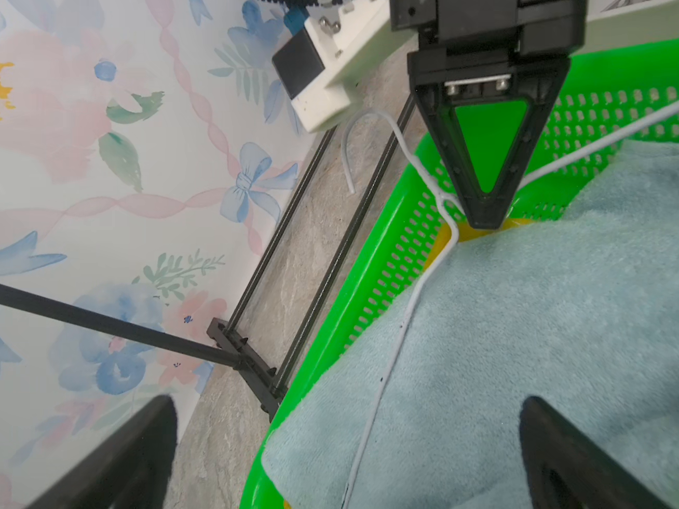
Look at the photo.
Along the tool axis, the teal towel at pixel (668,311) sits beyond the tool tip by 4.7 centimeters.
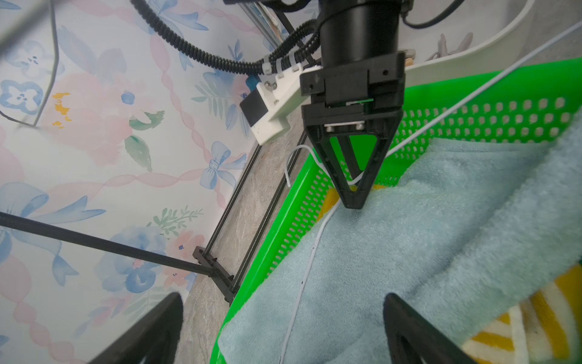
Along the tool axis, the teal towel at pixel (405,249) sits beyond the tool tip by 5.7 centimeters.
